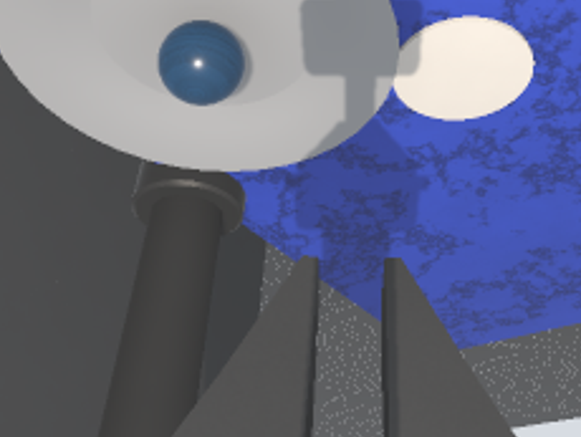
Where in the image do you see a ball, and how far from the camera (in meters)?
(200, 61), 0.363 meters

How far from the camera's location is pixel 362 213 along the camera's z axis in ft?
1.887

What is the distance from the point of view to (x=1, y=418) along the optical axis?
707mm

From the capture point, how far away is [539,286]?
67.8 cm

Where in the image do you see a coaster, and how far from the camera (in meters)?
(463, 69), 0.412 meters

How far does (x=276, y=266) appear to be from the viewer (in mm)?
2712

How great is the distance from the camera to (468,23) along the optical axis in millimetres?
378
